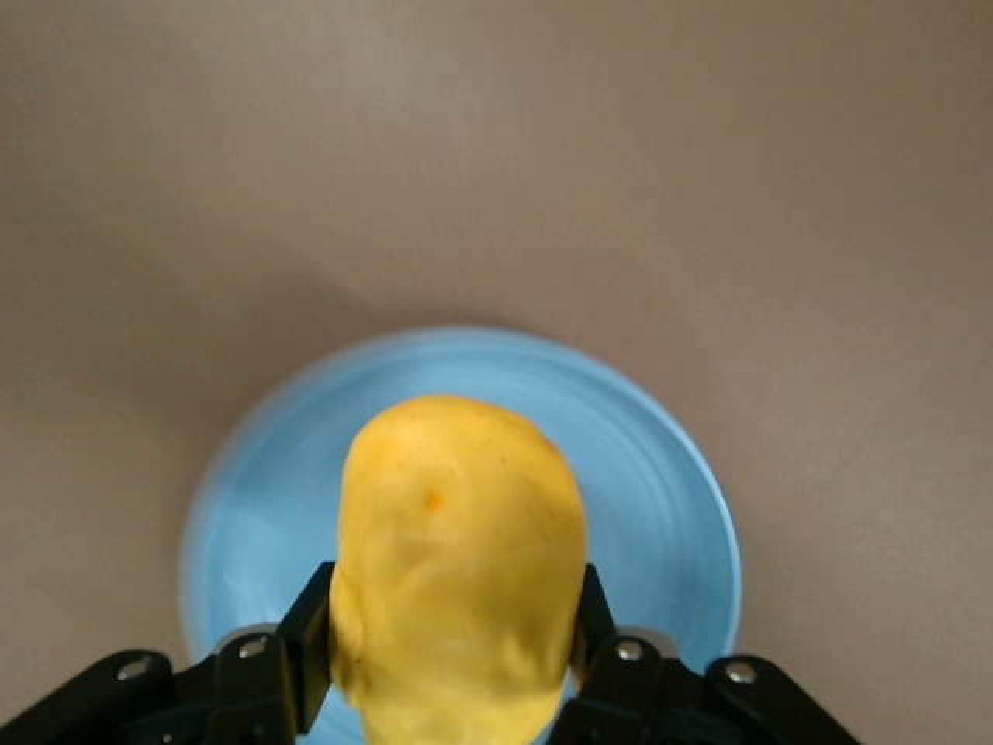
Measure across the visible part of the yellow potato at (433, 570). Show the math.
Actual span ≈ 5.5 cm
Opposite edges: (335, 570), (584, 570)
Apparent span = 584 - 335 = 249 px
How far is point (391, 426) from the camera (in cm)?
13.6
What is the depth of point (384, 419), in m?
0.14
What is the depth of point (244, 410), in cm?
22.7
